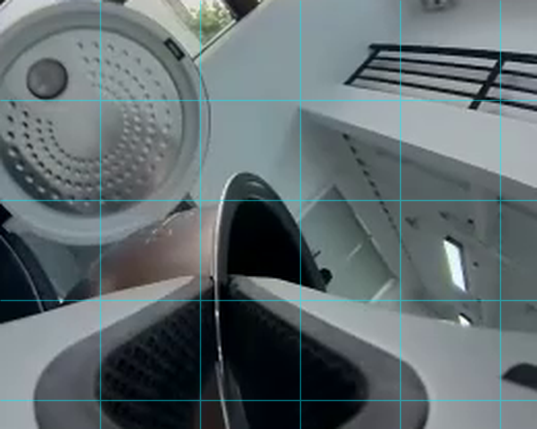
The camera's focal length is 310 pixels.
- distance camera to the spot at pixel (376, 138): 3.04 m.
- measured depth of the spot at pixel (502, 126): 2.10 m.
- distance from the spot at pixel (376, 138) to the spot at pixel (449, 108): 0.75 m.
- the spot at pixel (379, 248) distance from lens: 6.28 m.
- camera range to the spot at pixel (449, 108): 2.50 m.
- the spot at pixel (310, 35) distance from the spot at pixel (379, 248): 4.25 m.
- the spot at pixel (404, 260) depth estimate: 6.83 m.
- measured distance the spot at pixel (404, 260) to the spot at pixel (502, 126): 5.12 m.
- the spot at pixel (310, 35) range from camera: 3.68 m.
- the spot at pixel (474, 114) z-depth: 2.31 m.
